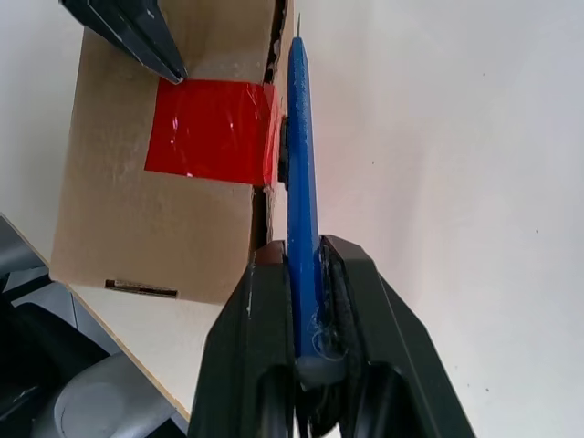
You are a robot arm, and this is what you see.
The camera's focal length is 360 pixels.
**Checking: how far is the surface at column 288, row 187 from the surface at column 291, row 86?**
about 1.8 inches

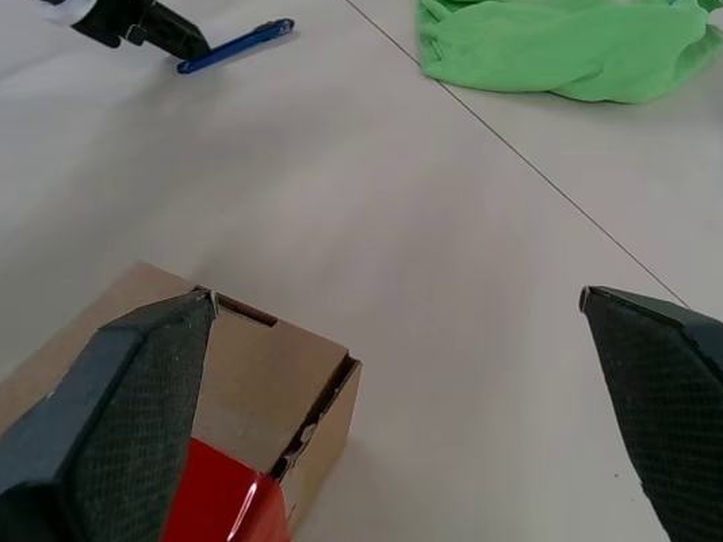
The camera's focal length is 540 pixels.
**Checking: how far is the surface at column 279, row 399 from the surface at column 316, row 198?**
about 7.2 inches

